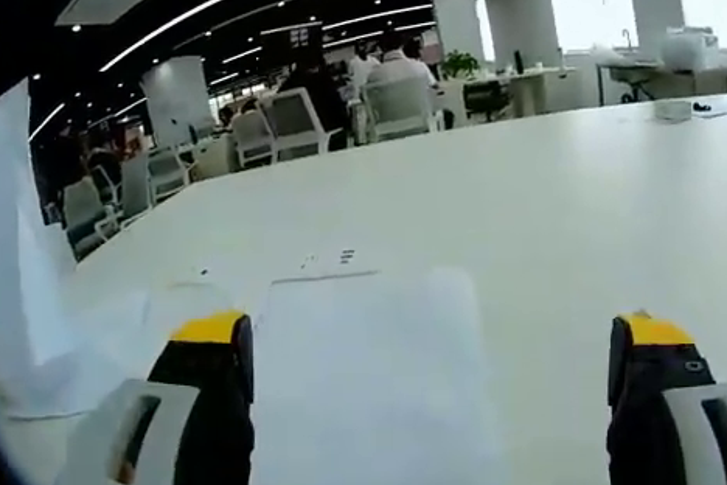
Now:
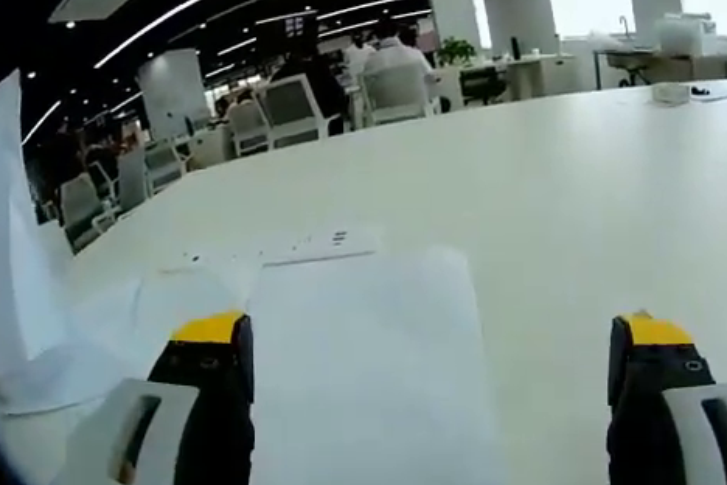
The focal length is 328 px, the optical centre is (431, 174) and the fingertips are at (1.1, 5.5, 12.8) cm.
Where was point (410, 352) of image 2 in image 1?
[414, 367]
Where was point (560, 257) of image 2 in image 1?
[561, 275]
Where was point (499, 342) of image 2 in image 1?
[501, 357]
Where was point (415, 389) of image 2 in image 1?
[418, 402]
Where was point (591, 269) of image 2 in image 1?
[592, 286]
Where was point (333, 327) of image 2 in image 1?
[339, 343]
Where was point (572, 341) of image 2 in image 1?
[573, 353]
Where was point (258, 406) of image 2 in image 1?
[258, 410]
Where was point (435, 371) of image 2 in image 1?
[438, 385]
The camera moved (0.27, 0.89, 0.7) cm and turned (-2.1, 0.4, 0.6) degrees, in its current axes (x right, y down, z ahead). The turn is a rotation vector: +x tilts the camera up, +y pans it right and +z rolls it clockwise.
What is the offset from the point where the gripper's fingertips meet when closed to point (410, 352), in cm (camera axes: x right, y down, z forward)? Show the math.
In image 1: (414, 367)
Lens distortion: too large to triangulate
Depth by eye ≈ 17.4 cm
Right of the camera ≈ -1.2 cm
Down from the camera ≈ 10.6 cm
From the fingertips = (right, down, depth) - fingertips = (-1.2, 10.6, 17.4) - (1.1, 5.5, 12.8) = (-2.3, 5.1, 4.6) cm
Between the fingers? no
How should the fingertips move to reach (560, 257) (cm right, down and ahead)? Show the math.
In image 1: (561, 275)
Lens distortion: too large to triangulate
Depth by eye ≈ 23.0 cm
Right of the camera ≈ 9.8 cm
Down from the camera ≈ 6.3 cm
From the fingertips = (right, down, depth) - fingertips = (9.8, 6.3, 23.0) - (1.1, 5.5, 12.8) = (8.7, 0.8, 10.2) cm
Between the fingers? no
